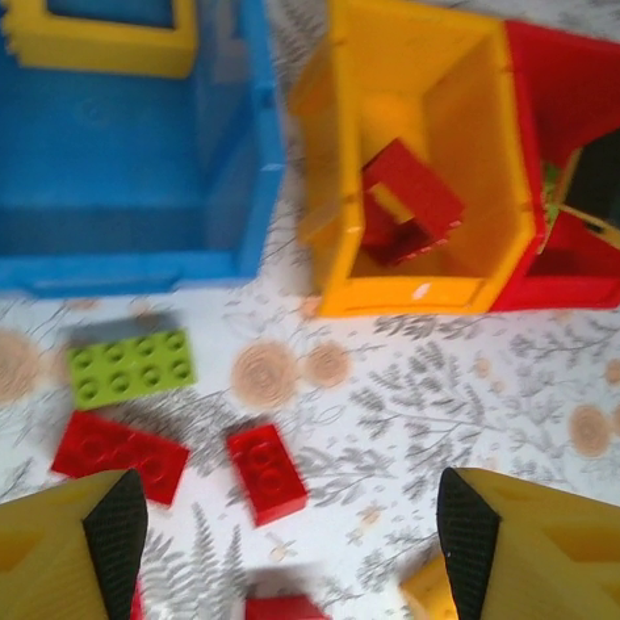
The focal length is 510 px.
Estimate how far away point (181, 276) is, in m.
0.253
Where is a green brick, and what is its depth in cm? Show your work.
Pixel: (129, 369)
Endpoints: (73, 381), (190, 356)
Size in the image = √((190 - 73)² + (381 - 356)²) = 120 px
Actual size ≈ 6.1 cm
Distance = focal length × actual size / size in the image = 510 × 6.1 / 120 = 25.9 cm
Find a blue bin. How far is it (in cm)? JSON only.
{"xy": [36, 183], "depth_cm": 28.6}
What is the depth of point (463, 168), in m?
0.347
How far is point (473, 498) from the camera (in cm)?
7.7
